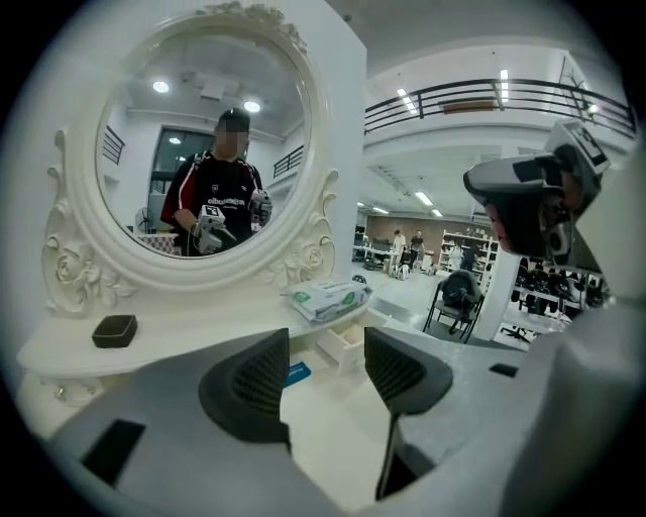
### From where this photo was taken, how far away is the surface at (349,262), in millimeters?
~548 mm

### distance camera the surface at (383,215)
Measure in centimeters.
~529.7 cm

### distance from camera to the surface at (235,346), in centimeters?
~6.1 cm

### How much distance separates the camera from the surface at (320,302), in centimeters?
~25.5 cm

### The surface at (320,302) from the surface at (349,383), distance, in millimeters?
~163 mm

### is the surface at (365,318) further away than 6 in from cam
yes

